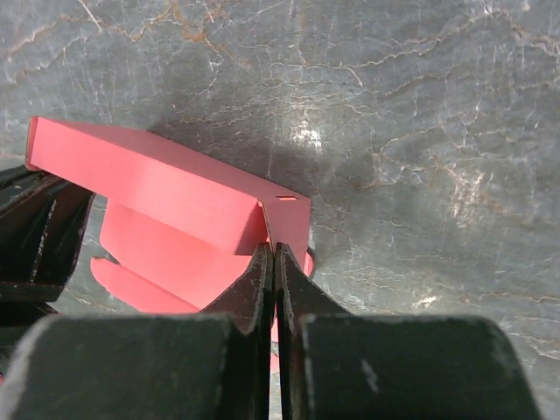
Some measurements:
From where this photo was taken, how far away is the surface at <465, 38>? Answer: 157 mm
Is the gap between the camera and the surface at <63, 305> smaller than 680 mm? Answer: yes
Is distance camera to the surface at <336, 19> smaller than 400 mm? Answer: yes
